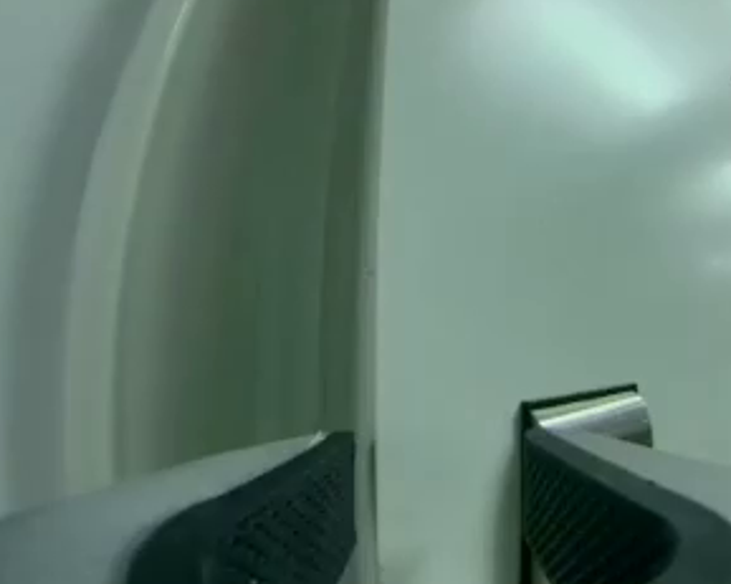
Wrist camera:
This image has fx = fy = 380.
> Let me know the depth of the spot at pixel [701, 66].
Approximately 22.9 cm.
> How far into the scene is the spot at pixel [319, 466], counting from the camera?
The spot at pixel [319, 466] sits about 8.3 cm away.
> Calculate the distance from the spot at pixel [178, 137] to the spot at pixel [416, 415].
Around 14.8 cm, point to point.
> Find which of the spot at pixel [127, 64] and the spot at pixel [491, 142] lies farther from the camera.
The spot at pixel [127, 64] is further.
